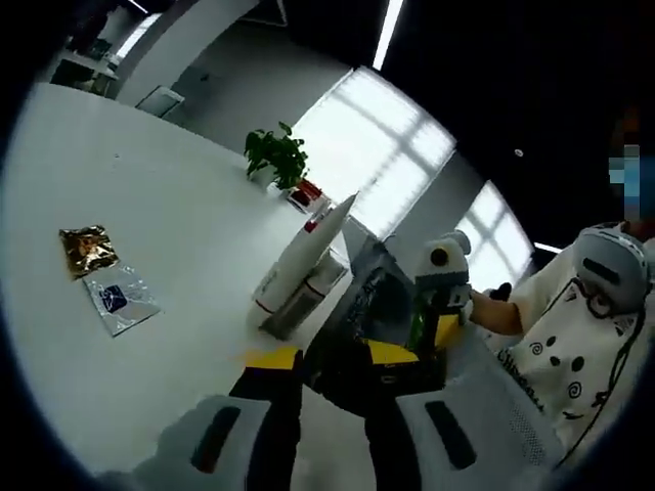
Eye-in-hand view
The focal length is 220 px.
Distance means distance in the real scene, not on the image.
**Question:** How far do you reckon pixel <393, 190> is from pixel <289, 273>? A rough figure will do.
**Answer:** 2.6 m

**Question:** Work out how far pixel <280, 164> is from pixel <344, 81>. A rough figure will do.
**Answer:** 2.2 m

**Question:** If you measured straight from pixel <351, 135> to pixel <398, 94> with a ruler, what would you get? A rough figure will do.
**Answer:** 0.9 m

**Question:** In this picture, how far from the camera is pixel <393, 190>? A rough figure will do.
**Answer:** 2.5 m

